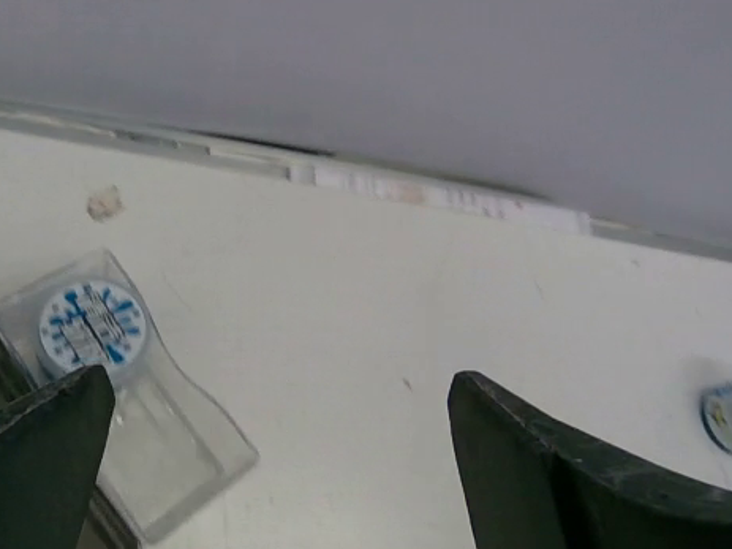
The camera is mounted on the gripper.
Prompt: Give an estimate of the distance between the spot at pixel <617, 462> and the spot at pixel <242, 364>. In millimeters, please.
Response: 369 mm

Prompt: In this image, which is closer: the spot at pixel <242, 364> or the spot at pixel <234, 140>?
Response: The spot at pixel <242, 364>

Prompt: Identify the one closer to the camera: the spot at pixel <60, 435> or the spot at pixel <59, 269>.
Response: The spot at pixel <60, 435>

